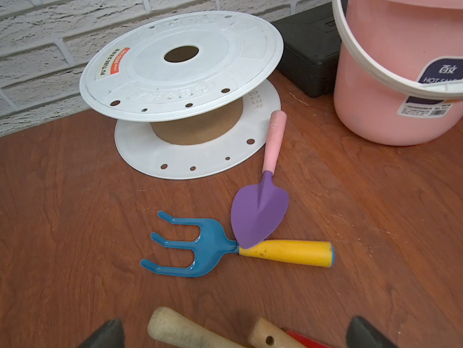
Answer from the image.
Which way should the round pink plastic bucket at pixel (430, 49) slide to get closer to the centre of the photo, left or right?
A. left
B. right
A. left

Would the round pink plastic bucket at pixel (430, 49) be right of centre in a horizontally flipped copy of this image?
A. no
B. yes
A. no

